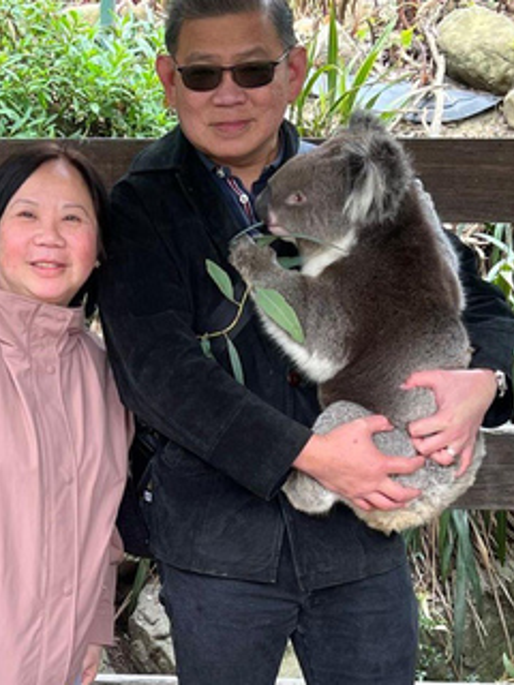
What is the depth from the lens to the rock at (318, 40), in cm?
545.3
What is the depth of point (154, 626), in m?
3.381
